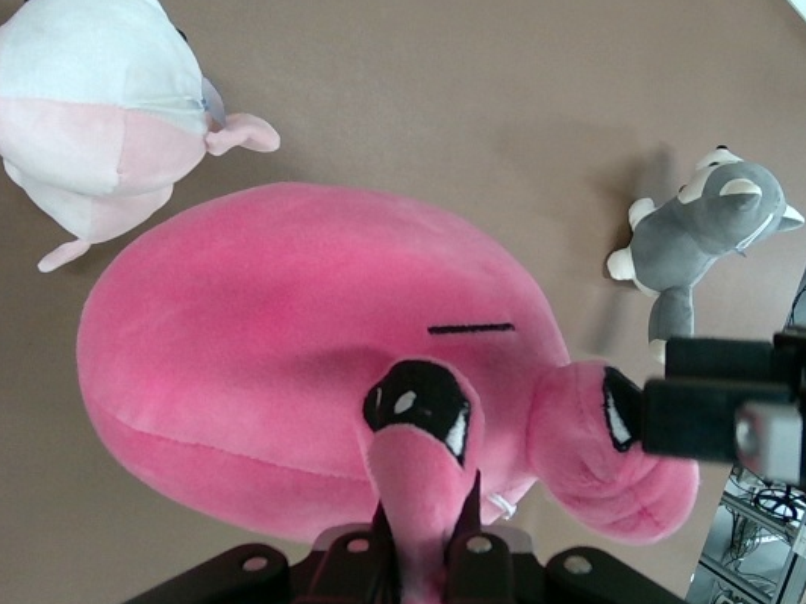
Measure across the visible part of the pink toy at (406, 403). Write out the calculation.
Real span ≈ 20.7 cm
Endpoints: (117, 258), (665, 533)
Span in the image = √((665 - 117)² + (533 - 258)²) = 613 px
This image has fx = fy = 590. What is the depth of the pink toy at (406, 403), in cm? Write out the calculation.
Distance = focal length · real span / span in the image = 590 · 20.7 / 613 = 19.9 cm
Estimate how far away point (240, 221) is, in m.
0.202
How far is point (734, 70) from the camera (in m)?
0.809
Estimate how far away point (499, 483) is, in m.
0.195
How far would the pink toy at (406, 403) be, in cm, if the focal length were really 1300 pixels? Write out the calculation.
Distance = focal length · real span / span in the image = 1300 · 20.7 / 613 = 43.9 cm
